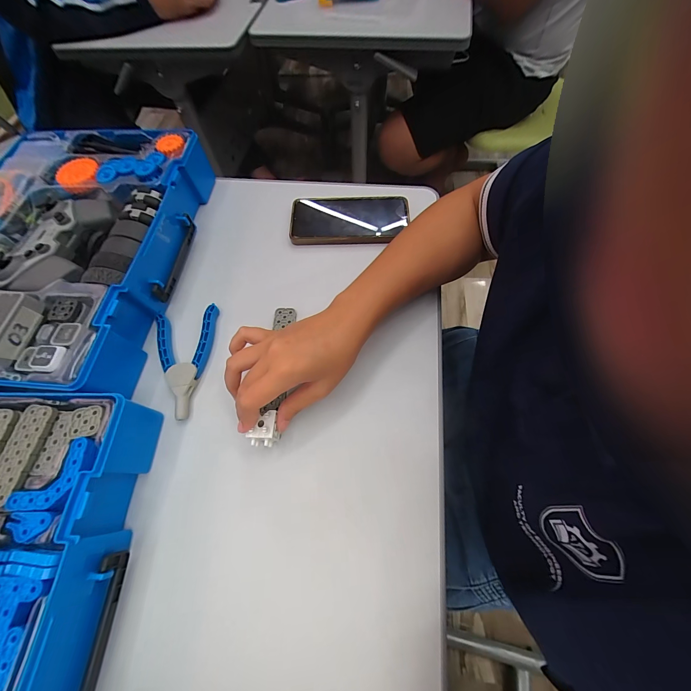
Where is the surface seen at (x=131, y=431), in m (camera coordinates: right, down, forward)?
(-0.195, 0.079, 0.270)

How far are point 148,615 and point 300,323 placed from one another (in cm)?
27.5

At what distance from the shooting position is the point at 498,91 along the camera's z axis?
737mm

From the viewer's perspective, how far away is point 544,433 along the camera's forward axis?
0.235 metres

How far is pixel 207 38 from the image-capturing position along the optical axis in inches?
25.87

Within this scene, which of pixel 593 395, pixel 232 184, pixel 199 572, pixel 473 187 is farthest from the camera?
pixel 232 184

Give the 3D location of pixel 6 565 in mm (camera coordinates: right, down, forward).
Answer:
(-233, 151, 203)

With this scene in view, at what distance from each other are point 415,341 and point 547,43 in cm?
81.8

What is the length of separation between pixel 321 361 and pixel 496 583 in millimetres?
366

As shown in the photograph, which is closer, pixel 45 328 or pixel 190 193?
pixel 45 328

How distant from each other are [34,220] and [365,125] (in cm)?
81.4

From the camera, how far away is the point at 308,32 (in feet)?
1.949

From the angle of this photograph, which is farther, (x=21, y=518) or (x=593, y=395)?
(x=21, y=518)

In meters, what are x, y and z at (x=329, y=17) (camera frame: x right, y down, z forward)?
(-0.032, -0.651, 0.588)

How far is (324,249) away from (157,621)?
40.6cm

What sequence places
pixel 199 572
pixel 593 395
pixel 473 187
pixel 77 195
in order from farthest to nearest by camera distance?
pixel 77 195
pixel 473 187
pixel 199 572
pixel 593 395

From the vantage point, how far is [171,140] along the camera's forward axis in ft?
1.268

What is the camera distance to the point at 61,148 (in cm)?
39.5

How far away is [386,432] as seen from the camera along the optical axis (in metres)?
0.303

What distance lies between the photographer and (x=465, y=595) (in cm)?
37.4

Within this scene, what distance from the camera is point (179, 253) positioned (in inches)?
14.75

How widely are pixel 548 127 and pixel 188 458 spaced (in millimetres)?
1155

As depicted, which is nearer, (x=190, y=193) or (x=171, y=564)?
(x=171, y=564)
